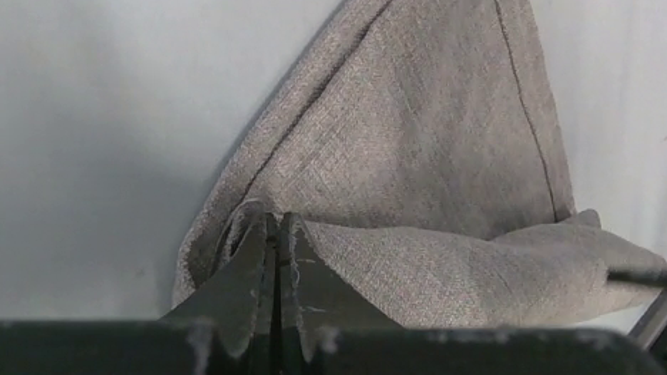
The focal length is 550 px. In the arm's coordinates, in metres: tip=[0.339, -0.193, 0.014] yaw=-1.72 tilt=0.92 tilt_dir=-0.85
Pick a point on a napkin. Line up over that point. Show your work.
Napkin: at (436, 127)
Where the gripper would land: (266, 217)
Gap right in the picture ≈ 0.077 m
Gap up in the picture ≈ 0.017 m
Picture right, in the arm's axes = (cos(yaw), sin(yaw)) = (cos(-1.72), sin(-1.72)) = (-0.149, -0.989)
Picture up, in the arm's axes = (-sin(yaw), cos(yaw)) = (0.989, -0.149)
Move = gap right × picture right + gap up × picture up = 0.077 × (-0.149, -0.989) + 0.017 × (0.989, -0.149) = (0.005, -0.079) m
Target = tip + move = (0.339, -0.193) + (0.005, -0.079) = (0.344, -0.272) m
Distance to move = √(0.005² + (-0.079)²) = 0.079 m
Lined up already (within 0.02 m)? 0.079 ≥ 0.02, so no
